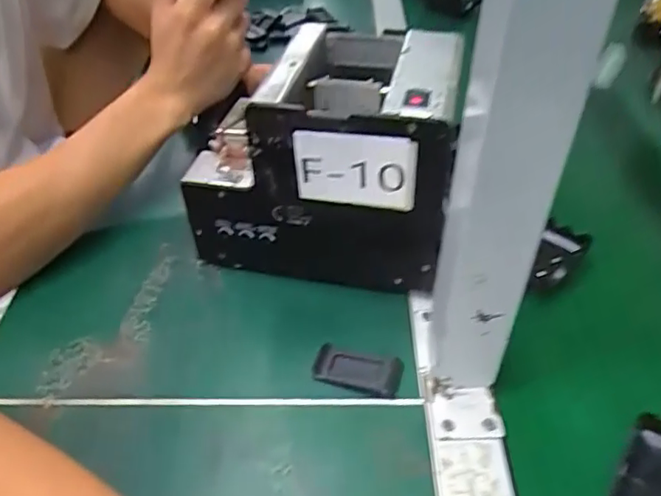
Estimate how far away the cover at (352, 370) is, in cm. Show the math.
Edges: (313, 362), (401, 381)
Actual size ≈ 5.8 cm
Size in the image = √((401 - 313)² + (381 - 362)²) = 90 px
Focal length ≈ 570 px
Distance = focal length · actual size / size in the image = 570 · 5.8 / 90 = 36.7 cm
